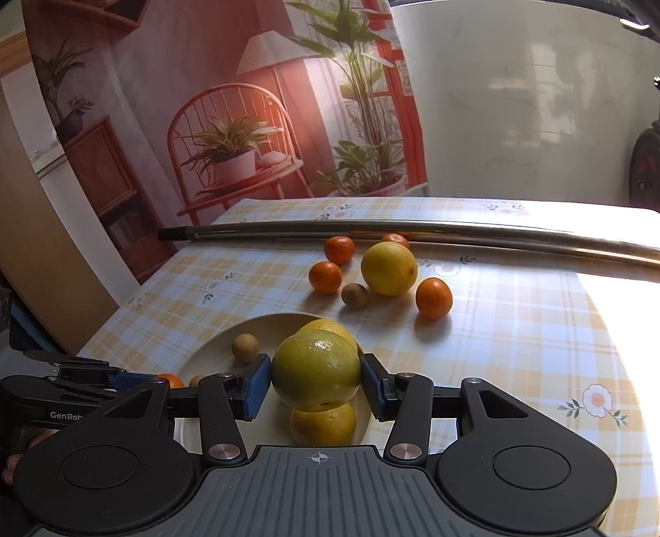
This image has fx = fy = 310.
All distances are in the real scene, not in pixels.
The distance separating pixel [446, 143] and pixel [551, 173] is roughly 51.8cm.
When pixel [452, 344] and pixel [446, 143] are compared by distance to the camera, the closer is pixel [452, 344].
A straight line from pixel [430, 213] to pixel [512, 428] would be 41.4cm long.
Depth-wise, of pixel [430, 213] and pixel [447, 481], the nearer is pixel [447, 481].
